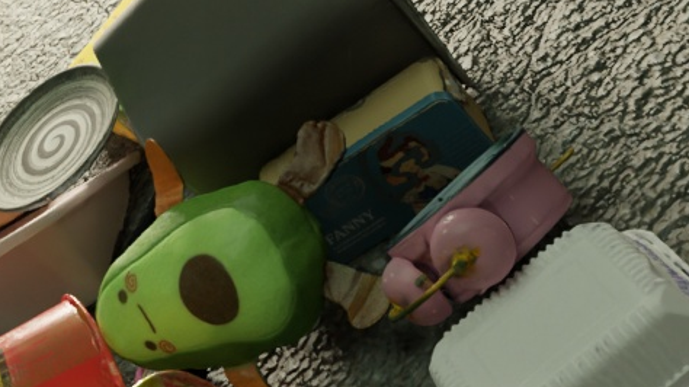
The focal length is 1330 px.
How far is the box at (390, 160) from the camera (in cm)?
98.6
